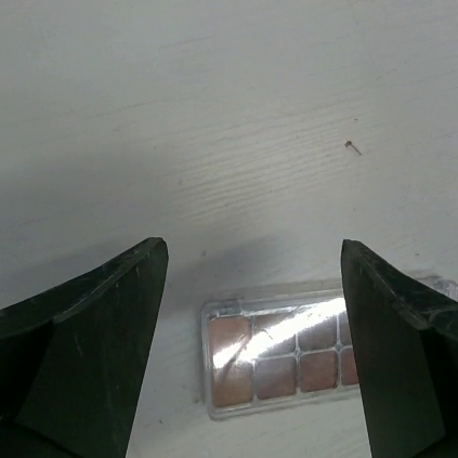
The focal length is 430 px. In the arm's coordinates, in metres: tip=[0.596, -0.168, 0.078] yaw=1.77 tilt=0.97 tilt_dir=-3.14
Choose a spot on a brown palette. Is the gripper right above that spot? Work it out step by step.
Brown palette: at (275, 358)
Spot straight below the gripper: (227, 244)
Error right in the picture ≈ 0.024 m
Error up in the picture ≈ -0.054 m
Picture right, in the arm's axes = (cos(yaw), sin(yaw)) = (cos(1.77), sin(1.77)) = (-0.198, 0.980)
Picture up, in the arm's axes = (-sin(yaw), cos(yaw)) = (-0.980, -0.198)
Move = error right × picture right + error up × picture up = 0.024 × (-0.198, 0.980) + (-0.054) × (-0.980, -0.198) = (0.048, 0.034) m
New position = tip + move = (0.596, -0.168) + (0.048, 0.034) = (0.644, -0.134) m
Distance to move = √(0.048² + 0.034²) = 0.059 m
Lined up (within 0.02 m)? 0.059 ≥ 0.02, so no
